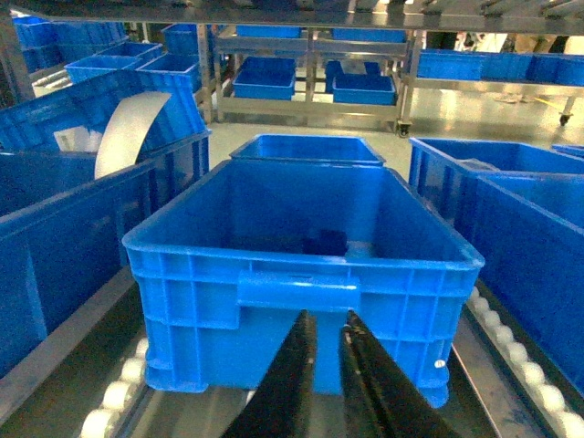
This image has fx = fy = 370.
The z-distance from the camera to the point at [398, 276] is 31 centimeters.
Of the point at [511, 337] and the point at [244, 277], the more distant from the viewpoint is the point at [511, 337].
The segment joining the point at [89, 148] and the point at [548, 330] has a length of 84 centimeters.
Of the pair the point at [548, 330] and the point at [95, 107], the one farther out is the point at [95, 107].
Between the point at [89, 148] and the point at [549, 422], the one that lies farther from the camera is the point at [89, 148].
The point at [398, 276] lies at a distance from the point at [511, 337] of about 30 centimeters.
